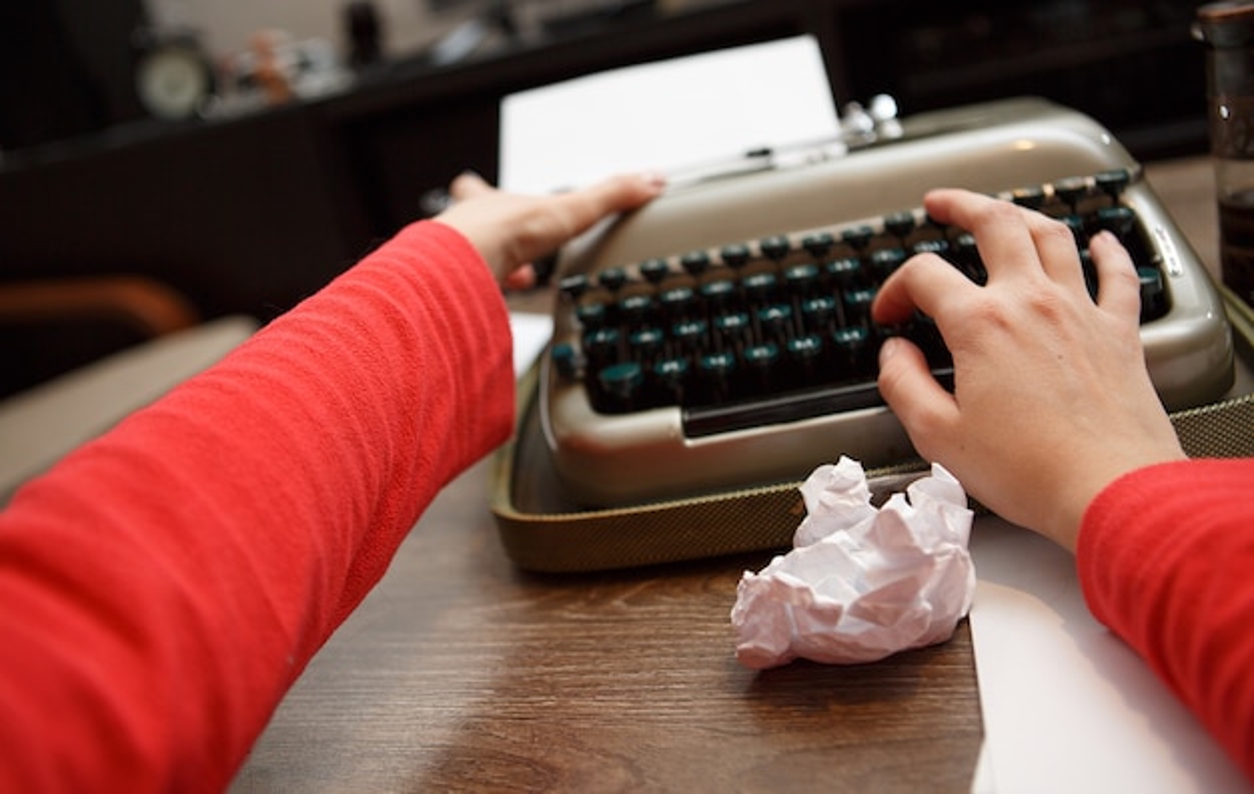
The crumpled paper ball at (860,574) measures 73 mm across.
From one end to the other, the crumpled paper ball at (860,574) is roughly 103 mm.
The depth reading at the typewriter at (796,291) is 795 mm.
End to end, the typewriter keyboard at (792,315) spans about 283 mm.
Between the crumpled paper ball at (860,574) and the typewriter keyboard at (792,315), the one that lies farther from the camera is the typewriter keyboard.
